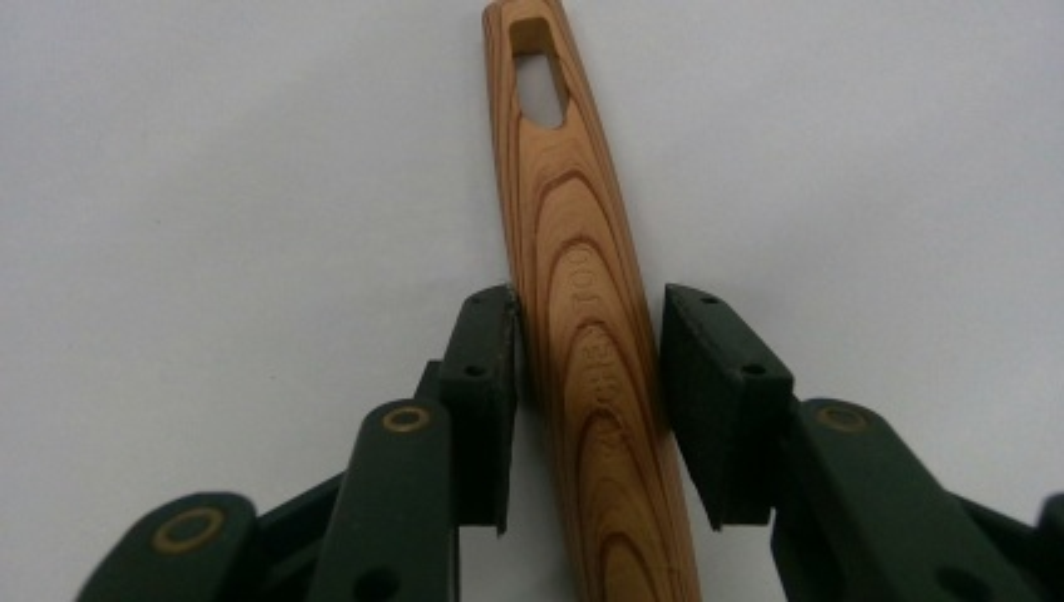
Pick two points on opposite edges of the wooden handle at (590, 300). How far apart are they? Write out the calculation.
Real span ~ 2.0 cm
Endpoints: (522, 314), (640, 291)
Span in pixels = sqrt((640 - 522)**2 + (314 - 291)**2) = 120 px
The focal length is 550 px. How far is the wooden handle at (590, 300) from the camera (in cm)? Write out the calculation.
Depth = focal length * real span / span in pixels = 550 * 2.0 / 120 = 9.2 cm
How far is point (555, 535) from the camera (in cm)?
10.8
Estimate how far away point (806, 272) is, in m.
0.109
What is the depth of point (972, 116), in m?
0.111
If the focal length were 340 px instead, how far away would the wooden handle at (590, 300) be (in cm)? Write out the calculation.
Depth = focal length * real span / span in pixels = 340 * 2.0 / 120 = 5.7 cm
